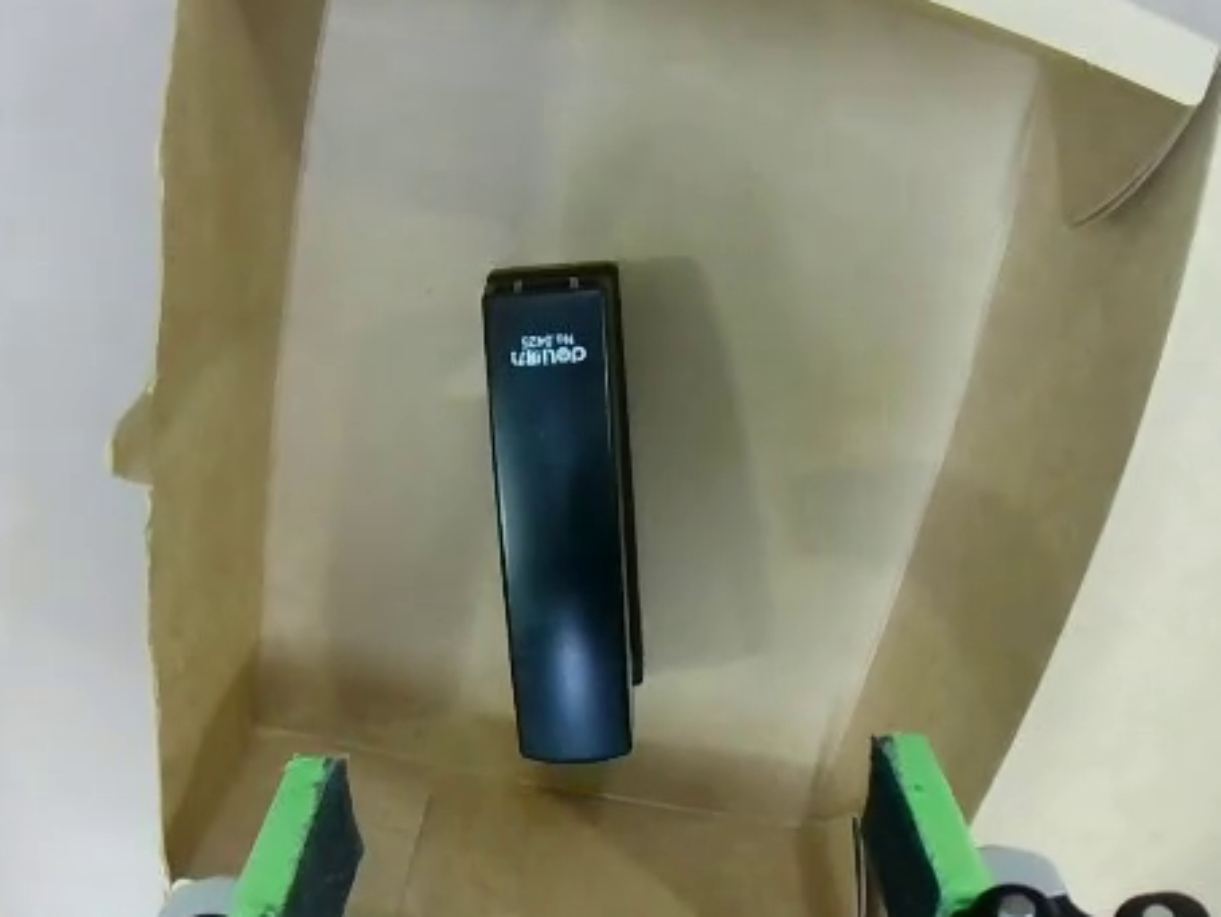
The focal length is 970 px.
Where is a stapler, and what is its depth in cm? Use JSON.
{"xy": [566, 512], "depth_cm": 21.7}
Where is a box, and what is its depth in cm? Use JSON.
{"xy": [243, 367], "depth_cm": 22.3}
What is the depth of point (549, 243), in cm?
23.7
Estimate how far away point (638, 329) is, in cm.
24.2
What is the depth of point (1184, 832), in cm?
19.9
